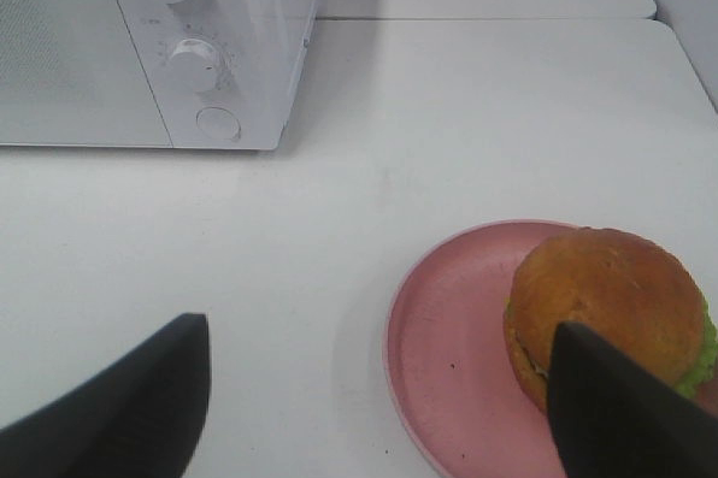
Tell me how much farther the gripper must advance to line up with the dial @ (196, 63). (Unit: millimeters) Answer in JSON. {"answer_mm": 349}
